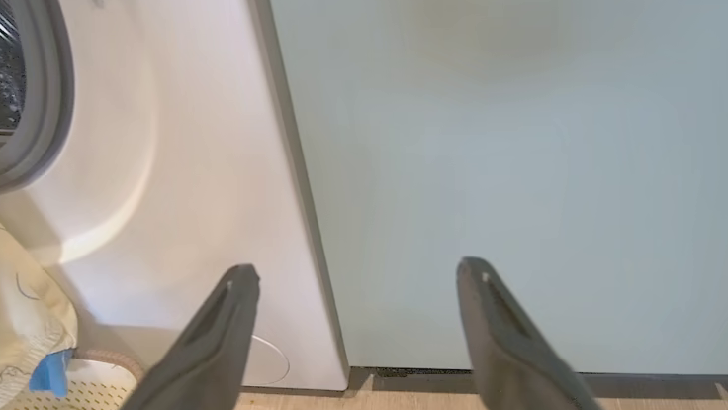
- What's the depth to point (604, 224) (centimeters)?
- Maybe 34.7 cm.
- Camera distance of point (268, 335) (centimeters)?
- Close to 47.7 cm.
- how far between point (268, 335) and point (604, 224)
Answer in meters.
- The distance is about 0.317 m.
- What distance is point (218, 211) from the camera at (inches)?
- I'd say 14.6 in.
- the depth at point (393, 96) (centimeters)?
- Point (393, 96) sits about 29.6 cm away.
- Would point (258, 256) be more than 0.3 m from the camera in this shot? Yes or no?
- Yes
